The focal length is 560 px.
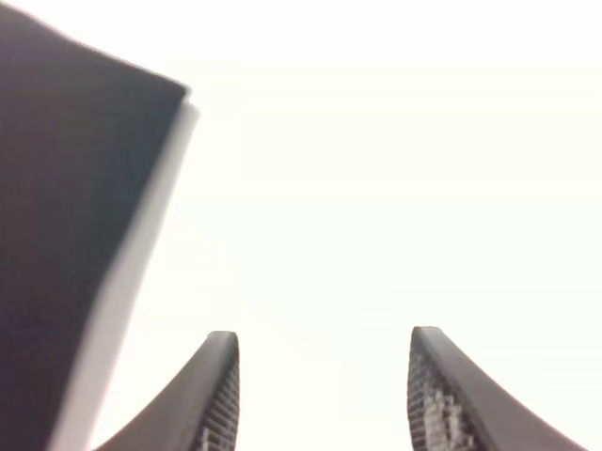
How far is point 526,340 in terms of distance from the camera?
0.219 m

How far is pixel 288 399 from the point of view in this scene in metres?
0.190

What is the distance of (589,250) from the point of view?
226 mm

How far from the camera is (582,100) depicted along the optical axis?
225 millimetres

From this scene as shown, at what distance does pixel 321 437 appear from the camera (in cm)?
19.3

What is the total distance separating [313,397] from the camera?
193 millimetres

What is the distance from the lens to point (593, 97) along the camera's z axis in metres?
0.227

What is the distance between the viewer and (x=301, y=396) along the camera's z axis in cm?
19.1

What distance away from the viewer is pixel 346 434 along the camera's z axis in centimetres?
19.6
